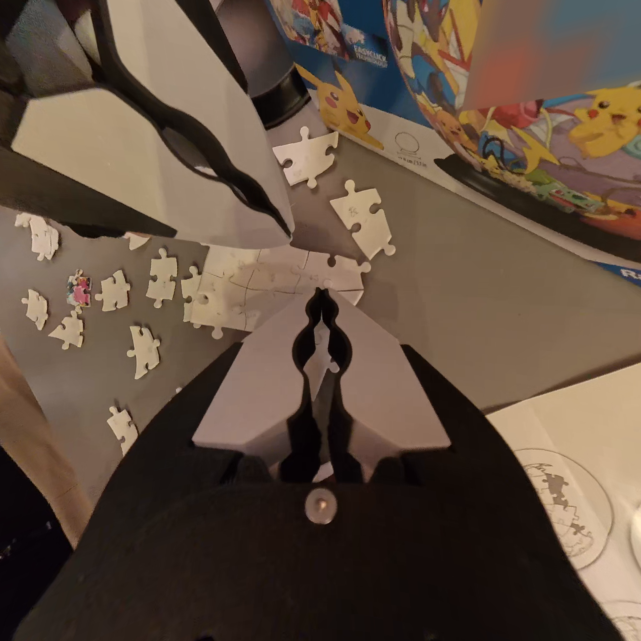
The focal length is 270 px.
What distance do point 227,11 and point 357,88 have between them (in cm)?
13.2

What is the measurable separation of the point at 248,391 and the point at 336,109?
133mm

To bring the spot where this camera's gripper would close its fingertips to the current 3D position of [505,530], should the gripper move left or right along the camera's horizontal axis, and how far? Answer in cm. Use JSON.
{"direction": "right", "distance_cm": 3.4}

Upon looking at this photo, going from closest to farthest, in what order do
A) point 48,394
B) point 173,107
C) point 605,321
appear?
point 173,107
point 605,321
point 48,394

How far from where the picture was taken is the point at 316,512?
53mm

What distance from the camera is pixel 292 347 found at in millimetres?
94

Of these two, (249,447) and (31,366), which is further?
(31,366)

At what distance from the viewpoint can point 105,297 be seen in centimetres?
21.8

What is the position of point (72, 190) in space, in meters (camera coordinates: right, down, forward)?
(-0.068, -0.036, 0.074)

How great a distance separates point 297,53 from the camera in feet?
0.347

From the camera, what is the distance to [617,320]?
0.364 feet

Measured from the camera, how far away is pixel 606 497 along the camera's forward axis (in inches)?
4.41

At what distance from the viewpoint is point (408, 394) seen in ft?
0.252

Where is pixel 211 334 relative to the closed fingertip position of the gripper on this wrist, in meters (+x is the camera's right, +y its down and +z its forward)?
(-0.075, 0.025, 0.031)

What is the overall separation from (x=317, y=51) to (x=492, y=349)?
0.463 ft

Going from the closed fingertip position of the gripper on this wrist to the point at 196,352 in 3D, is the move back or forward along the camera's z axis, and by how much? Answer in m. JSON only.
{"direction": "forward", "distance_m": 0.036}

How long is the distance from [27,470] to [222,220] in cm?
34.8

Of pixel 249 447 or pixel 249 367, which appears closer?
pixel 249 447

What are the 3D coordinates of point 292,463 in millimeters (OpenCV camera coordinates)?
(-17, 86, 162)

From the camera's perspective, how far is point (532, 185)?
3.64 inches

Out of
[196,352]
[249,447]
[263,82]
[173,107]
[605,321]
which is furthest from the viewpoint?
[196,352]

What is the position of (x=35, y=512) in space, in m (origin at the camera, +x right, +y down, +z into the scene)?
(-0.259, 0.174, 0.244)

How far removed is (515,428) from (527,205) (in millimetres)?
96

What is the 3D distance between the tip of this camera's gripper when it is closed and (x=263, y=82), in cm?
12.4

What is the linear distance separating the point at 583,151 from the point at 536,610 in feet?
0.321

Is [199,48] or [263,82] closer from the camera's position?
[199,48]

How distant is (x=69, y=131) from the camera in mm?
71
